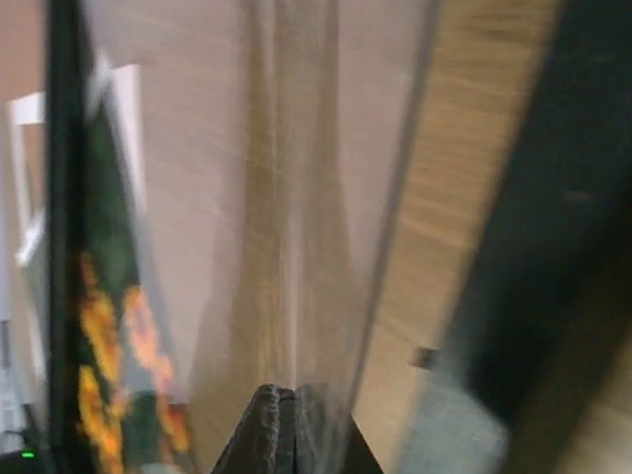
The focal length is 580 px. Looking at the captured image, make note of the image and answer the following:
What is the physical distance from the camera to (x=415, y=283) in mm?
139

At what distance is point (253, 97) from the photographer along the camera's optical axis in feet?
0.628

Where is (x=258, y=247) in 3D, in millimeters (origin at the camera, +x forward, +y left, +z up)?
(199, 20, -3)

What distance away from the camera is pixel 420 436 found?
0.142m

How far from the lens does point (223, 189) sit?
0.215 meters

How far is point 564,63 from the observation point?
100mm

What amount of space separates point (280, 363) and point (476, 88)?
11.6 cm

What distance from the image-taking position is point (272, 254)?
19.2 centimetres

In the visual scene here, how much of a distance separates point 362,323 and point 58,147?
0.912 ft

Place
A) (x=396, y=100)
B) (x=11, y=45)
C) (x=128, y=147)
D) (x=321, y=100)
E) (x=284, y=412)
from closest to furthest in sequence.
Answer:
(x=284, y=412) < (x=396, y=100) < (x=321, y=100) < (x=128, y=147) < (x=11, y=45)

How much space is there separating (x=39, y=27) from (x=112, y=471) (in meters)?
0.346

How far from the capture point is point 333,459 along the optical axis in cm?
6.9

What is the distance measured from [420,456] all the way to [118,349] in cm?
25.9

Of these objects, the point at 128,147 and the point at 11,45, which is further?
the point at 11,45

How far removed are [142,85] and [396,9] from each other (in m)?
0.170

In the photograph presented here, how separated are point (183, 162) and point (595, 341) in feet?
0.591

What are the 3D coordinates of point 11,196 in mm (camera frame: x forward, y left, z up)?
(679, 365, 48)

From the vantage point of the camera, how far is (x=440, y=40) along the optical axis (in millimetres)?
123

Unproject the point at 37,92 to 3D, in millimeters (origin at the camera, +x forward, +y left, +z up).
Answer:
(479, 236, 122)

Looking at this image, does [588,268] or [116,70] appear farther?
[116,70]

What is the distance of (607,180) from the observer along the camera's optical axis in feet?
0.318

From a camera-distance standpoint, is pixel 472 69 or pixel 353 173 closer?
pixel 472 69

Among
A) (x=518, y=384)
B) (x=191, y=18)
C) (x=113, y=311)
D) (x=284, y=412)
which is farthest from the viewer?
(x=113, y=311)
